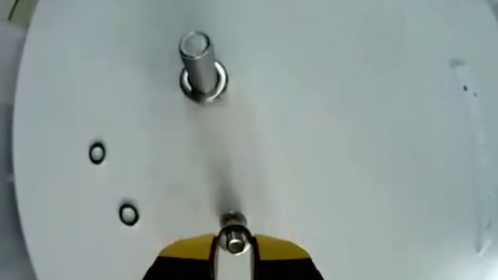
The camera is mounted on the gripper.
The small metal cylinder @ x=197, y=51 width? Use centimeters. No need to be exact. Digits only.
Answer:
2
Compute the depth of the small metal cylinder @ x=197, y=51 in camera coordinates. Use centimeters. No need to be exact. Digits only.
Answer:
12
